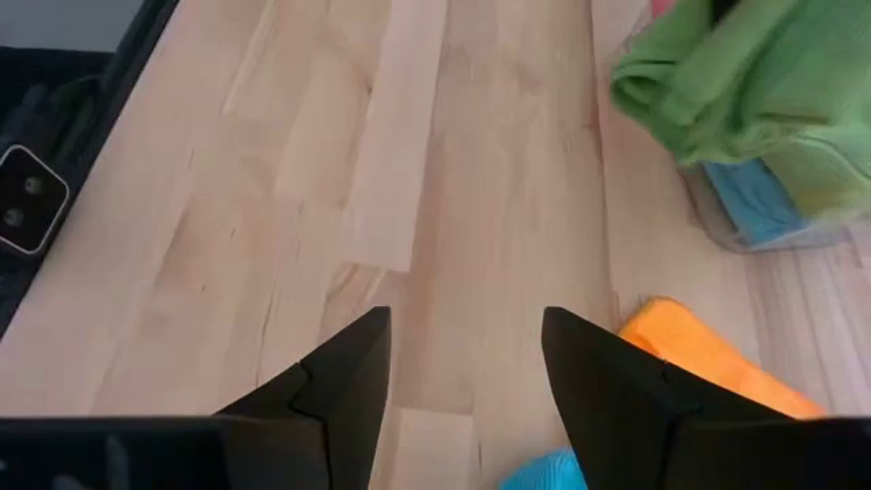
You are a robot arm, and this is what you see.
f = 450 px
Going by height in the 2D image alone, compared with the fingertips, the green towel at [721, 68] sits higher.
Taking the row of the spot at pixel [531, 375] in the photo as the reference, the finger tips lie above it.
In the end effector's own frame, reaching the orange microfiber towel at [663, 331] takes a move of 13.5 centimeters to the right, 9.3 centimeters down and 14.9 centimeters forward.
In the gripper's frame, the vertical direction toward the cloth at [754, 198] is down.
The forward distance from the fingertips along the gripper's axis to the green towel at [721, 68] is 14.8 centimeters.
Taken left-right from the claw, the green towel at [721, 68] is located 13.7 centimeters to the right.
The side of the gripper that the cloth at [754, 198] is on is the right.
